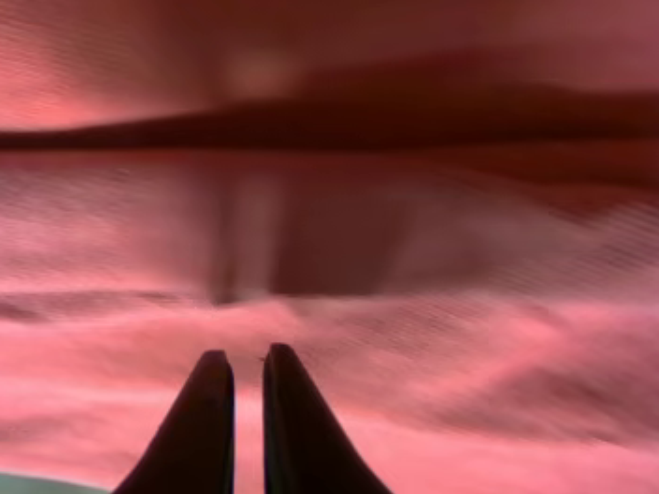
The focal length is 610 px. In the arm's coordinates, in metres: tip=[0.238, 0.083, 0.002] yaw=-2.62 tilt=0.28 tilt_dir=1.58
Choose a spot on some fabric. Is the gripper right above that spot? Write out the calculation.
Fabric: pixel (122, 103)
Where the gripper would land: (253, 325)
Error right in the picture: about -0.019 m
Error up in the picture: about 0.041 m
Picture right, in the arm's axes = (cos(yaw), sin(yaw)) = (cos(-2.62), sin(-2.62)) = (-0.867, -0.498)
Picture up, in the arm's axes = (-sin(yaw), cos(yaw)) = (0.498, -0.867)
Move = error right * picture right + error up * picture up = -0.019 * (-0.867, -0.498) + 0.041 * (0.498, -0.867) = (0.037, -0.026) m
Goal = tip + move = (0.238, 0.083) + (0.037, -0.026) = (0.275, 0.057) m
Distance to move = sqrt(0.037^2 + (-0.026)^2) = 0.045 m
Lined up (within 0.02 m)? 0.045 >= 0.02, so no
